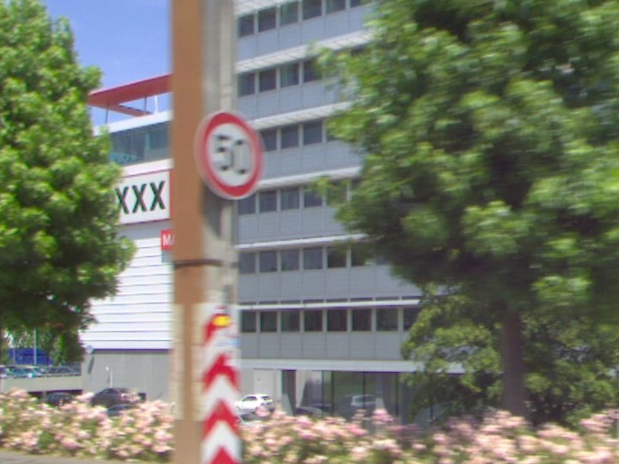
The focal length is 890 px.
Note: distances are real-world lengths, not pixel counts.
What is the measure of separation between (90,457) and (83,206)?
4.96 m

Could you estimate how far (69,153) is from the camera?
16.3 meters

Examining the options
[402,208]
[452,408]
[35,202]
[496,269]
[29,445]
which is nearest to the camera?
[496,269]

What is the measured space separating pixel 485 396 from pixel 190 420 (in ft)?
65.0

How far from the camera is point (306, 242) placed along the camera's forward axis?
50974 mm

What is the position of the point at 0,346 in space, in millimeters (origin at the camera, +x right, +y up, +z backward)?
(-5407, -2050, -17418)

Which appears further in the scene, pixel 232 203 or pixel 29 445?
pixel 29 445

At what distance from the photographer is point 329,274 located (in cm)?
5118

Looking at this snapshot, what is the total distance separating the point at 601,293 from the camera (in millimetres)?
9095

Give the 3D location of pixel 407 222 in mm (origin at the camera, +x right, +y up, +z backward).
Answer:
(1177, 113, -10809)

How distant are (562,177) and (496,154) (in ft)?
2.22

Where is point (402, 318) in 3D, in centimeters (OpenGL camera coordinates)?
(491, -434, -4723)

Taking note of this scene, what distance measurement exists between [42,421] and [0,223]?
10.6ft

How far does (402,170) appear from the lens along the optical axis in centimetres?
941

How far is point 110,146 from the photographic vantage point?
17525mm

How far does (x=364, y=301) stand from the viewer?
47.4 meters

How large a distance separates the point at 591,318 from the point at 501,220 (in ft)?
5.20

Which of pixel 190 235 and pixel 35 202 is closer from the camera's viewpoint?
pixel 190 235

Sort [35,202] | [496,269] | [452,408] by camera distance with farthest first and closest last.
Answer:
1. [452,408]
2. [35,202]
3. [496,269]

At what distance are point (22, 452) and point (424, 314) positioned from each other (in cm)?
1386

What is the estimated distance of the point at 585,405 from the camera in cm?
2640

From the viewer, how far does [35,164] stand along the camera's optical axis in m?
16.1
